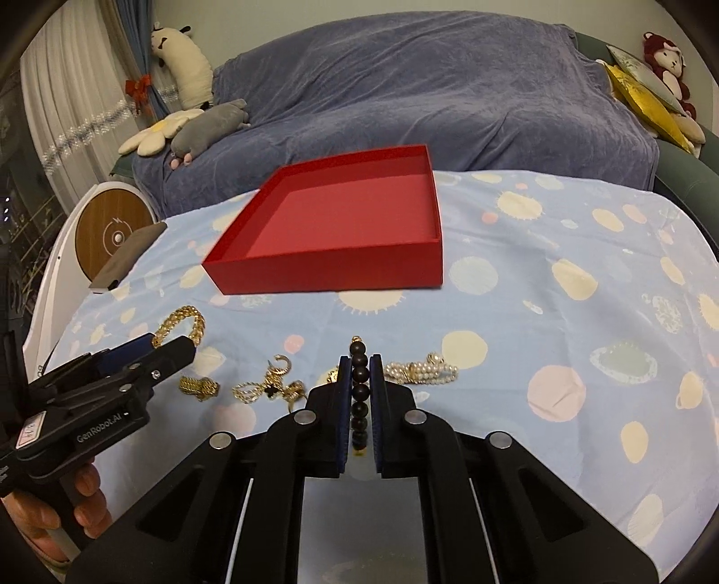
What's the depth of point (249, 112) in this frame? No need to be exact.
1159mm
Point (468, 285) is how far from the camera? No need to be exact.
231mm
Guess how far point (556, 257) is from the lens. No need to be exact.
214mm
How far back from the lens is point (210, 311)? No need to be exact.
276mm
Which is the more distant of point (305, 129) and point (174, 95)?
Point (174, 95)
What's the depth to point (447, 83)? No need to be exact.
841mm
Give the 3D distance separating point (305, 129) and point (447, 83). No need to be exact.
610mm
